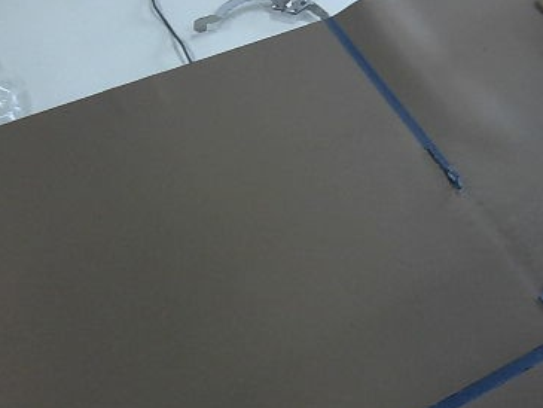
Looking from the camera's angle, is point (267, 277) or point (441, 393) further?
point (267, 277)

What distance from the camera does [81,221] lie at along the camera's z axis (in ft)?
1.89

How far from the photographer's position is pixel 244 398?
0.48m

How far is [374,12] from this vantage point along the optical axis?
2.321 ft

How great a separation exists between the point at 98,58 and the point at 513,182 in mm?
514

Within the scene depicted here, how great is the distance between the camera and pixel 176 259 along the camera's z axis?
1.812 ft

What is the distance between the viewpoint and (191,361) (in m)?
0.50

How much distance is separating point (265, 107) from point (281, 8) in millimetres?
290

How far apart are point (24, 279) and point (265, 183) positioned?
20.1 centimetres

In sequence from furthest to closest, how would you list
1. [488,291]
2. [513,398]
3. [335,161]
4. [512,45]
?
[512,45]
[335,161]
[488,291]
[513,398]

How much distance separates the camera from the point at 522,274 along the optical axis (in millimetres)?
528

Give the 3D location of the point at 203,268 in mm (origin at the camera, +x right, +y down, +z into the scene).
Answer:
(-52, 50, 546)

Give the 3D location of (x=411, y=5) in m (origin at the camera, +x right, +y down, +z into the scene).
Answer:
(0.148, -0.211, 0.718)

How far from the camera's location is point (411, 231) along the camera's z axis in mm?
555

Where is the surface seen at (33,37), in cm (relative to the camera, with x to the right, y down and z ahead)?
(-29.1, -20.4, 86.8)

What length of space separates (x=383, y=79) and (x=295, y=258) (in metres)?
0.21

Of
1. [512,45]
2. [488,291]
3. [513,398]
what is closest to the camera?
[513,398]

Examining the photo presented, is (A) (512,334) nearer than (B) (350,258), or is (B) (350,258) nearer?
(A) (512,334)

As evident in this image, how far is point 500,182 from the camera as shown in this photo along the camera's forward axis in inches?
22.82

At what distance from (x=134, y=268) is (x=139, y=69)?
35.4 centimetres

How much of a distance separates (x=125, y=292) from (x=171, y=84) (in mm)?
221

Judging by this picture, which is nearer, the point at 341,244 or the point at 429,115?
the point at 341,244

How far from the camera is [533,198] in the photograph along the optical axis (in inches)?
22.35
